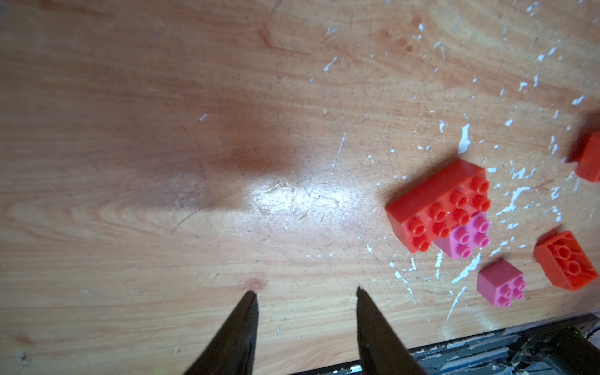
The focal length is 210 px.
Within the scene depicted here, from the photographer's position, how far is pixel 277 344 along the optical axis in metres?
0.181

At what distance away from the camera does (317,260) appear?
0.154 meters

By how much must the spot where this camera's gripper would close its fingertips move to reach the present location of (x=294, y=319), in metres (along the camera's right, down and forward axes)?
(-0.007, 0.056, 0.078)

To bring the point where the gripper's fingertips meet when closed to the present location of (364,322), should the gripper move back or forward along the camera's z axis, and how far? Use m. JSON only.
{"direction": "back", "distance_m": 0.017}

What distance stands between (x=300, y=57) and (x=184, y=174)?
0.259 feet

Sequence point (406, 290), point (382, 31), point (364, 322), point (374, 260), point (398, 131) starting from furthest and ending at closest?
point (406, 290) > point (374, 260) > point (398, 131) > point (382, 31) > point (364, 322)

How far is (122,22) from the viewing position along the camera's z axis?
0.080m

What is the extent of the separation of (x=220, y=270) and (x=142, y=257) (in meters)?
0.044

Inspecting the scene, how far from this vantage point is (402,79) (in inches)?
4.59

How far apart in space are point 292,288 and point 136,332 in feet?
0.349

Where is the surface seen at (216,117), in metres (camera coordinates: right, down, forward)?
(-0.042, -0.029, 0.101)

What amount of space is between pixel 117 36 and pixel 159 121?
31mm

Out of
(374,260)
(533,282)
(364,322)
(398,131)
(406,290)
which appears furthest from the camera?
(533,282)

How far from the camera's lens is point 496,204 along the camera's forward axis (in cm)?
18.1

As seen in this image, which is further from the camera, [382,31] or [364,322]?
[382,31]

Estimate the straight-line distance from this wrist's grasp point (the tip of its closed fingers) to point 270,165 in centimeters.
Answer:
6.5

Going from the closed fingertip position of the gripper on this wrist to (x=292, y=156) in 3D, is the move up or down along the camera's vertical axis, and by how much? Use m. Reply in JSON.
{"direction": "up", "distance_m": 0.064}

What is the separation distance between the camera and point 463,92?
0.130 meters

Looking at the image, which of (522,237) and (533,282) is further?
(533,282)

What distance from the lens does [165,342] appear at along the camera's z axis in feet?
0.487

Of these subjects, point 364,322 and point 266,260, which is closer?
point 364,322

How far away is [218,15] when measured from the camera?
3.40 inches

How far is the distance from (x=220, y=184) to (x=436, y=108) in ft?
0.443

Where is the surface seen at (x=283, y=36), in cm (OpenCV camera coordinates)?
(-0.9, -6.1, 9.5)

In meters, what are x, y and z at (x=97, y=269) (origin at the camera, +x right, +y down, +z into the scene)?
(-0.114, 0.045, 0.116)

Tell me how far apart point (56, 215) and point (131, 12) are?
0.094 metres

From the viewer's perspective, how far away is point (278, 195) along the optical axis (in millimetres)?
126
